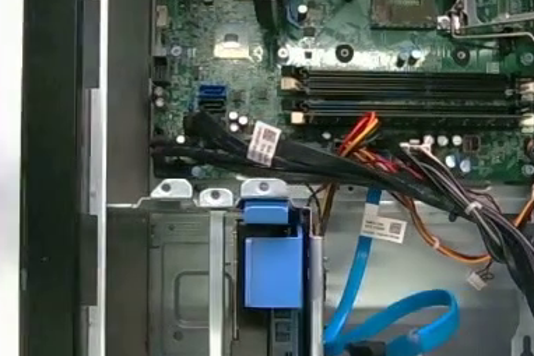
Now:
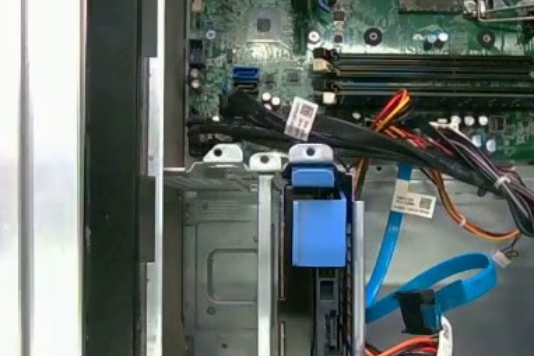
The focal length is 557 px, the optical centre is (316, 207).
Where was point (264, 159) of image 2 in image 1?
[215, 195]
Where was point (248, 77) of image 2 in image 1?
[214, 95]
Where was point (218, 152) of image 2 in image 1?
[167, 187]
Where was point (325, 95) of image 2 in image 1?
[293, 115]
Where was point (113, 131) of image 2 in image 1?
[51, 168]
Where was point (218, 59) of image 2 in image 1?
[184, 76]
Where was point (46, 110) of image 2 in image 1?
[7, 128]
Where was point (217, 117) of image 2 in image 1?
[182, 138]
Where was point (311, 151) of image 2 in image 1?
[264, 186]
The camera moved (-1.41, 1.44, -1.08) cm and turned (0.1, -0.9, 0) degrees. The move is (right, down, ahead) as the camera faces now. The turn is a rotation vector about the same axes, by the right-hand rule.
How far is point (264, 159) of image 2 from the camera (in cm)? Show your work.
In image 1: (215, 195)
Lens distortion: small
Corrected for the turn = (215, 195) rotated by (-0.1, 0.9, 0) degrees = (224, 196)
Parallax in x = 224 - 264 = -40 px
Pixels from centre = 224 - 316 = -92 px
Depth = (focal length · move right - pixels from centre · move ahead) / parallax = (557 · (-1.41) - (-92) · (-1.08)) / (-40) = (-785.37 - 99.36) / (-40) = -884.73 / (-40) = 22.1 cm
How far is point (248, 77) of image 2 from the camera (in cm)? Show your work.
In image 1: (214, 95)
Lens distortion: small
Corrected for the turn = (214, 95) rotated by (-0.1, 0.9, 0) degrees = (223, 96)
Parallax in x = 223 - 248 = -25 px
Pixels from centre = 223 - 316 = -93 px
Depth = (focal length · move right - pixels from centre · move ahead) / parallax = (557 · (-1.41) - (-93) · (-1.08)) / (-25) = (-785.37 - 100.44) / (-25) = -885.81 / (-25) = 35.4 cm
